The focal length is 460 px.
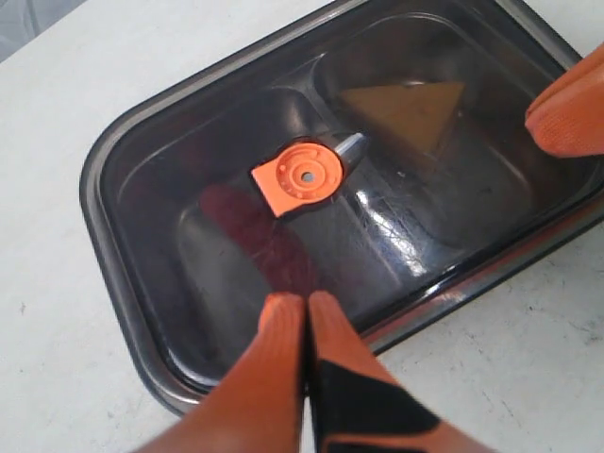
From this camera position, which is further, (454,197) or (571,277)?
(454,197)

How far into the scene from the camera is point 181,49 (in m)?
0.376

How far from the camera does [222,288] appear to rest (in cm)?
26.5

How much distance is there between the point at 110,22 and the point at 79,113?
10.1cm

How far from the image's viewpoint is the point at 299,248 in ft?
0.818

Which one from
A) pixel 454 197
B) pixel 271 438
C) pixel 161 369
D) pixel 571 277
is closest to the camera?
pixel 271 438

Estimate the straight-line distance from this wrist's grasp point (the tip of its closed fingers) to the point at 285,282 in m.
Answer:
0.120

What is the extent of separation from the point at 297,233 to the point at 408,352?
0.084 m

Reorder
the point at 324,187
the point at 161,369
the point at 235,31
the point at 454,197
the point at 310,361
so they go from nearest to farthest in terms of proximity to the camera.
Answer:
the point at 310,361
the point at 161,369
the point at 324,187
the point at 454,197
the point at 235,31

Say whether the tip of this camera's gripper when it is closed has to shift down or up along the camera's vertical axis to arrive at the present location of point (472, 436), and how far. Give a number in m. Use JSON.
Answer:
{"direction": "down", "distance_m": 0.072}

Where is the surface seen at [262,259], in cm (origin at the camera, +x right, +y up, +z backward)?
(-2.0, -2.9, -24.7)

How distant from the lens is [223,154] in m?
0.279

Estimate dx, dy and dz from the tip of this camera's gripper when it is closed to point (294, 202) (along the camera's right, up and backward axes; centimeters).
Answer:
(-0.4, 3.3, -8.3)

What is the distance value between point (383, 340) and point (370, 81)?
0.158m

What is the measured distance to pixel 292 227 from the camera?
259 millimetres

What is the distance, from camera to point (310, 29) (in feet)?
0.887

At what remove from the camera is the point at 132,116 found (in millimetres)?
253

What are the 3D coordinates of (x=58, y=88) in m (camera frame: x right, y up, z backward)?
(-0.200, 0.097, -0.388)

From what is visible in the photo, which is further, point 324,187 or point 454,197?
point 454,197

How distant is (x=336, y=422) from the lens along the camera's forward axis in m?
0.065

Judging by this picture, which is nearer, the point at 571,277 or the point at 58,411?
the point at 571,277

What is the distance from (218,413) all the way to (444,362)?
18.4 cm

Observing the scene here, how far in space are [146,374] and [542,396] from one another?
17.2 cm

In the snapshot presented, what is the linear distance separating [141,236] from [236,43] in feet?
0.595

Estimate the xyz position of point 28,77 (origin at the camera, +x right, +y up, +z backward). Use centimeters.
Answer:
(-23.4, 10.9, -40.5)

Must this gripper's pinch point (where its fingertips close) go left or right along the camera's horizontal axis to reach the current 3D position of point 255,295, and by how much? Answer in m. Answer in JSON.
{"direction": "left", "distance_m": 0.027}

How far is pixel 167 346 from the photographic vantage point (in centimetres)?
19.7
